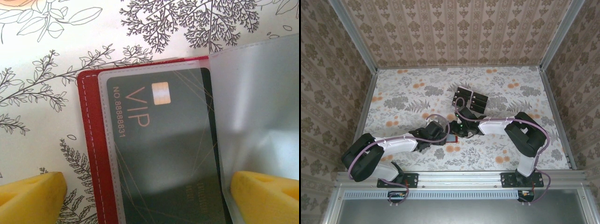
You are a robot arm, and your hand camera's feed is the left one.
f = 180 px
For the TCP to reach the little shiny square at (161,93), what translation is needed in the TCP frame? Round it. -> The displacement from the fingertips to the little shiny square at (161,93) in the end-effector frame is 0 centimetres to the right, 4 centimetres up and 2 centimetres forward.
